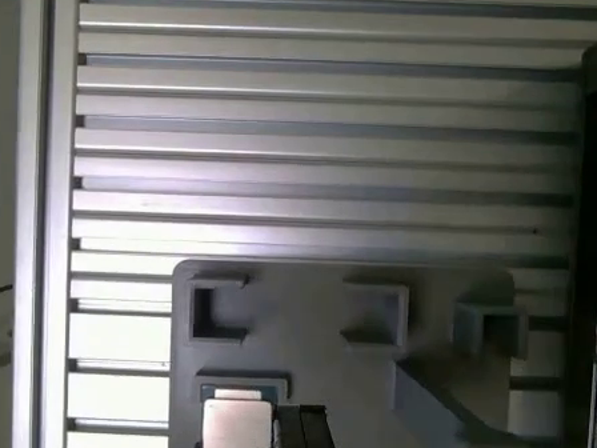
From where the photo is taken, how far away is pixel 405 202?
346 millimetres

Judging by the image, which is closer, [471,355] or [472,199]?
[471,355]

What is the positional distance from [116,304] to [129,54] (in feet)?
0.532

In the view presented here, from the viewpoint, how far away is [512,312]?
30.2cm

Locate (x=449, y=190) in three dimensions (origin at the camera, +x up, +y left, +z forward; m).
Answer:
(0.021, -0.096, 0.348)

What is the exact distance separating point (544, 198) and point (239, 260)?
0.200 m

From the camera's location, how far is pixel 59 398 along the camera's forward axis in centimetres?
32.7

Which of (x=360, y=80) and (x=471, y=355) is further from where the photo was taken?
(x=360, y=80)

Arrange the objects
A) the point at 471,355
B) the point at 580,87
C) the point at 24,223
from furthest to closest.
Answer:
the point at 580,87, the point at 24,223, the point at 471,355

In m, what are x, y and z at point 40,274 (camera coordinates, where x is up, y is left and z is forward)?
(-0.032, 0.169, 0.331)

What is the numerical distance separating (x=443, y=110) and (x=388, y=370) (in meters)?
0.169

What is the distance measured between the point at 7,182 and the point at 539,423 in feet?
3.786

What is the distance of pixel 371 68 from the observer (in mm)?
348

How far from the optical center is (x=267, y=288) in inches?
13.05

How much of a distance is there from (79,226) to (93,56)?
4.34 inches

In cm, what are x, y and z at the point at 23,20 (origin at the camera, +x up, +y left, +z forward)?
(13.2, 17.9, 33.9)

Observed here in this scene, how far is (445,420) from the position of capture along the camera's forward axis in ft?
0.764

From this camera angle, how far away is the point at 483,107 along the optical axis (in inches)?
13.82

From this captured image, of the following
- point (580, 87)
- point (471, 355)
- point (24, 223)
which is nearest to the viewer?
point (471, 355)

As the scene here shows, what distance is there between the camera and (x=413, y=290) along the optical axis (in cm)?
33.8

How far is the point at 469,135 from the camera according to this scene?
35.0 cm

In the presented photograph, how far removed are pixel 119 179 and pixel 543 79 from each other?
0.278 m
